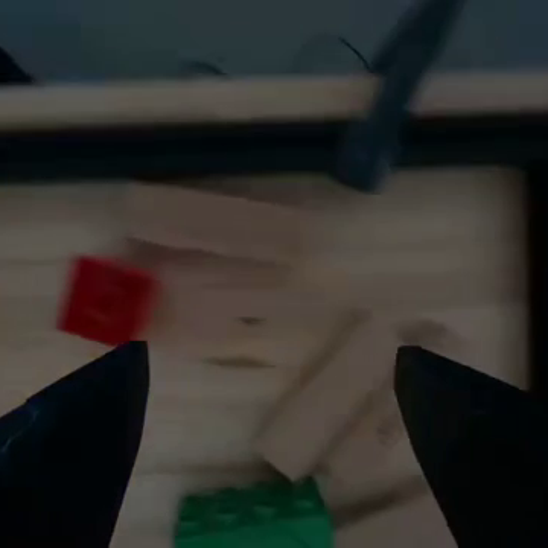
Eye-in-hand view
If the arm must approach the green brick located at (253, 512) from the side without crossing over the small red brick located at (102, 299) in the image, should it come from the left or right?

right

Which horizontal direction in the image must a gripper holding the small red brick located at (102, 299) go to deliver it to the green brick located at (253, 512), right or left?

right

